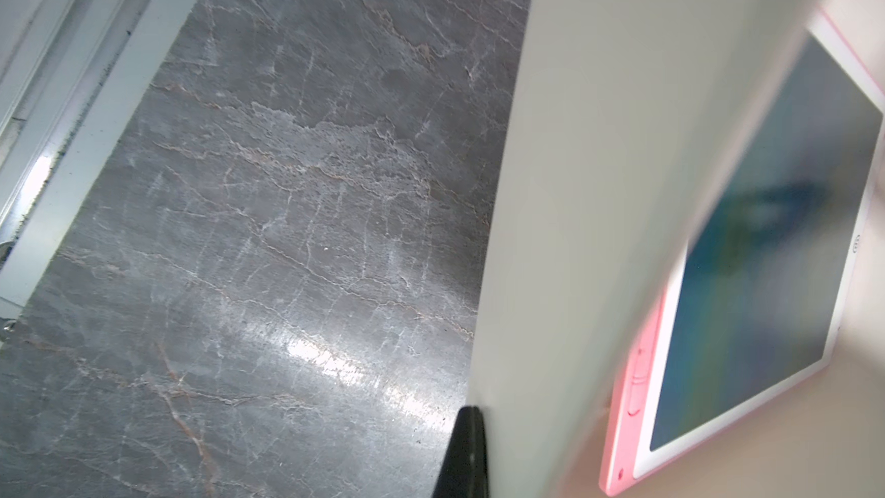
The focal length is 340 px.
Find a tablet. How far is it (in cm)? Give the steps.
Position in the image: (738, 330)
Opposite edges: (671, 460), (875, 84)
Apparent span = √((875 - 671)² + (460 - 84)²) = 428 px
True span ≈ 20.3 cm
Depth = focal length · true span / apparent span = 340 · 20.3 / 428 = 16.1 cm
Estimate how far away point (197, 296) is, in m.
0.190
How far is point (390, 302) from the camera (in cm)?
21.3
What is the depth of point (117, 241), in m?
0.179
